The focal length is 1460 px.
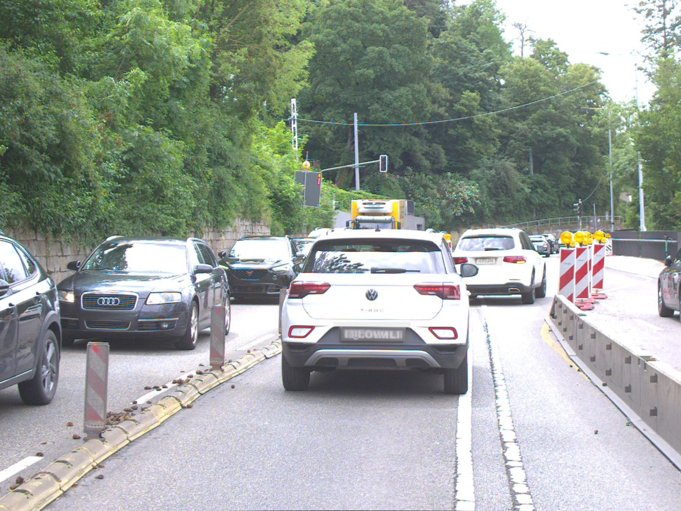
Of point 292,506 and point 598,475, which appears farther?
point 598,475

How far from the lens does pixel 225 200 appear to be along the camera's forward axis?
45.7 m

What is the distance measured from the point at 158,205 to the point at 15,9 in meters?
6.36

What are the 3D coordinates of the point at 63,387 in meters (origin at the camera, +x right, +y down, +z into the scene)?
(-2.41, 1.14, 12.70)

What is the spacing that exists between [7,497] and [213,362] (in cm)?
901

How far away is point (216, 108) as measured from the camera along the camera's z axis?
4820 centimetres

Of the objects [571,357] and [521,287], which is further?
[521,287]

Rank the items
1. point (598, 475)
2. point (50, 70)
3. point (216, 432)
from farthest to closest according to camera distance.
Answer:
point (50, 70) → point (216, 432) → point (598, 475)

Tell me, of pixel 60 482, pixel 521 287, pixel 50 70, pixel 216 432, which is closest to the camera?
pixel 60 482

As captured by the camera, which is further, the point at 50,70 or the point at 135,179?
the point at 135,179

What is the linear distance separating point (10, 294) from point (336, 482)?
10.9ft

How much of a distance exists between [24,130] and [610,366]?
11.4 meters

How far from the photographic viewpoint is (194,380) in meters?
14.9

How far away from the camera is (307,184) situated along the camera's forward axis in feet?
220

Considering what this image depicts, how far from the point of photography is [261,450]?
10.3 metres

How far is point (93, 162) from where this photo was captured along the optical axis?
2560cm

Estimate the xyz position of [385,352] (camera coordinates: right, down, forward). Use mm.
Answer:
(392, 842, 12712)

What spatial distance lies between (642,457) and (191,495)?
3.36 metres

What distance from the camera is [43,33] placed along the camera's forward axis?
30.4 metres

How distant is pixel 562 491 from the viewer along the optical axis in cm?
883

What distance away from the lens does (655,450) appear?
416 inches

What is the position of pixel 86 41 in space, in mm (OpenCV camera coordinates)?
(-5334, -4464, 30564)

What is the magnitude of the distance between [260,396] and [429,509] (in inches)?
221
